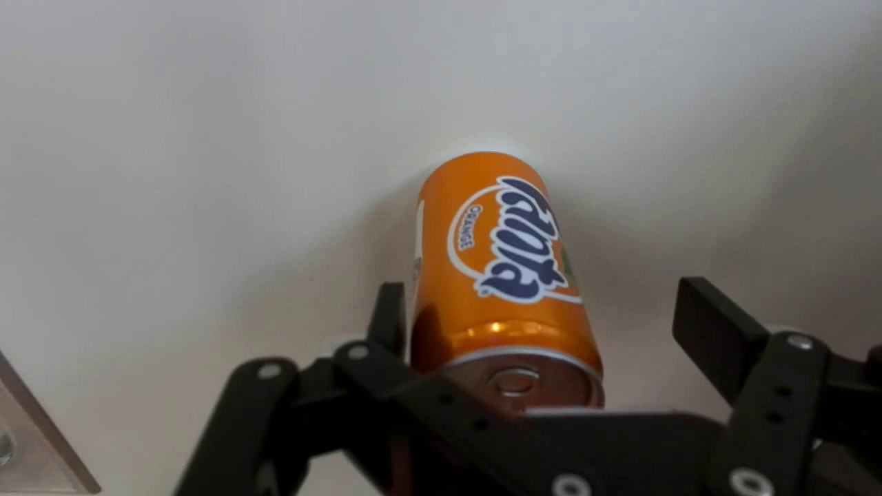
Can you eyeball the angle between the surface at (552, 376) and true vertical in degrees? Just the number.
87
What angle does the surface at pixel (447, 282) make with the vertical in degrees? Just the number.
3
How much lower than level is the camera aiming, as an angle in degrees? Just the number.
51
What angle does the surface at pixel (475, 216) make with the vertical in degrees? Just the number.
1
